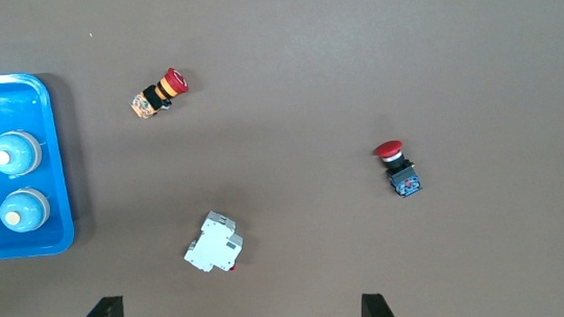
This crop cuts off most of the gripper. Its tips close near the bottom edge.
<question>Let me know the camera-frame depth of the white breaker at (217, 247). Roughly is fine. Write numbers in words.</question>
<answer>Fifty-nine centimetres.</answer>
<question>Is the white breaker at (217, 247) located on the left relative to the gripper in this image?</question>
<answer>Yep.</answer>
